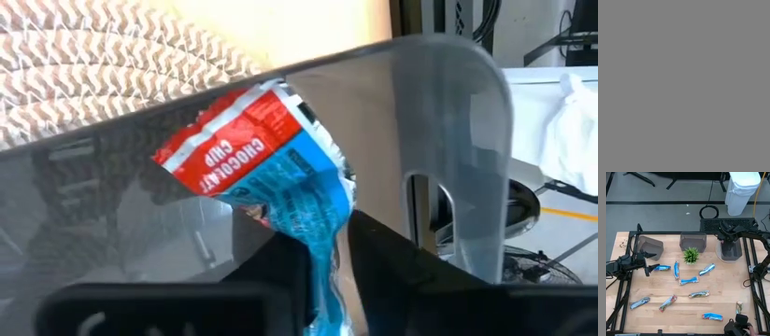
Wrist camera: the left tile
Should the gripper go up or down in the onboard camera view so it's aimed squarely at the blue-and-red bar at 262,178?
up
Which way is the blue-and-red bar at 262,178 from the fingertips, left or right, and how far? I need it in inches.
0.8 left
